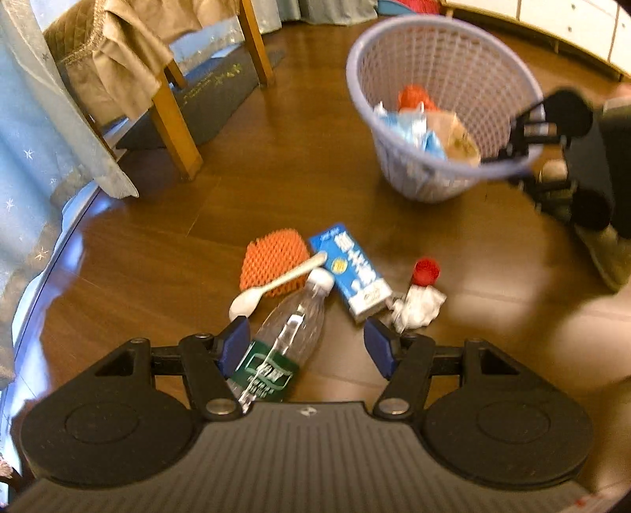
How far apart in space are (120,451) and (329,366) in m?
0.31

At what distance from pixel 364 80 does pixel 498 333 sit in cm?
34.9

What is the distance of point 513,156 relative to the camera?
0.735 ft

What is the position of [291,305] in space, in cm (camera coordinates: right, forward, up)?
(-2.0, 32.7, -6.3)

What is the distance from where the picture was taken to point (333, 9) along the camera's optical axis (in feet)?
3.26

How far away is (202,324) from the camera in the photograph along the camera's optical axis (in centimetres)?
37.6

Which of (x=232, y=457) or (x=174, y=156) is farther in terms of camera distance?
(x=174, y=156)

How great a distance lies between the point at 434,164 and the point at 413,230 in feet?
0.59

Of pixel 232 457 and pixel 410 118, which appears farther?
pixel 410 118

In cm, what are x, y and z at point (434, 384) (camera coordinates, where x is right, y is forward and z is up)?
(14.3, 28.9, -15.4)

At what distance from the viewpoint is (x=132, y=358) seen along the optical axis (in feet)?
0.26

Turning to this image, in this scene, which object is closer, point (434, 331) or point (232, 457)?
point (232, 457)

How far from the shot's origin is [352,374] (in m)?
0.32

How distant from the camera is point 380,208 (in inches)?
17.24

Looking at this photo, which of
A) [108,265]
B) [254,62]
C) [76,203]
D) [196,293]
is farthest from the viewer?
[254,62]

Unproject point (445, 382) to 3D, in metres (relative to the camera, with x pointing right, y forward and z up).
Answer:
(0.156, 0.288, -0.153)

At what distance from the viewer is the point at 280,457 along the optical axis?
0.146 ft

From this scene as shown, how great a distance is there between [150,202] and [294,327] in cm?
42.2

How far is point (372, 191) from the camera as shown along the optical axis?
460mm

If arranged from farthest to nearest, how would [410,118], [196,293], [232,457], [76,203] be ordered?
[76,203] → [196,293] → [410,118] → [232,457]

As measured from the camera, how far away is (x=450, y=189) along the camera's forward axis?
13.75 inches

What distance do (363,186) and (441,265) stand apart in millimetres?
184

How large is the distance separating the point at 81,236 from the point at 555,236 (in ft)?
3.10
